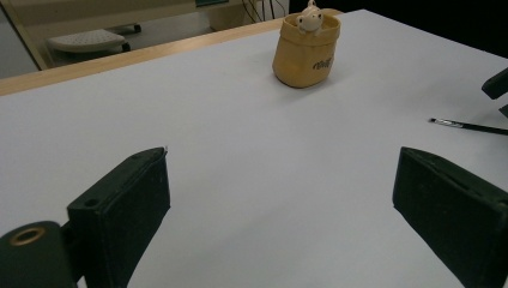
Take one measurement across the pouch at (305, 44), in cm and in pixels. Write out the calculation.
Actual size ~ 7.4 cm
Endpoints: (279, 38), (334, 51)
Size in the image = sqrt((334 - 279)**2 + (51 - 38)**2) = 57 px
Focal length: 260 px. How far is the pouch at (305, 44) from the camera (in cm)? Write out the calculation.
Distance = focal length * actual size / size in the image = 260 * 7.4 / 57 = 33.8 cm
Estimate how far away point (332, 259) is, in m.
0.192
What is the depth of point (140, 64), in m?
0.399
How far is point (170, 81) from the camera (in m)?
0.368
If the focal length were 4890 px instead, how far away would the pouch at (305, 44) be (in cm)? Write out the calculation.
Distance = focal length * actual size / size in the image = 4890 * 7.4 / 57 = 634.8 cm
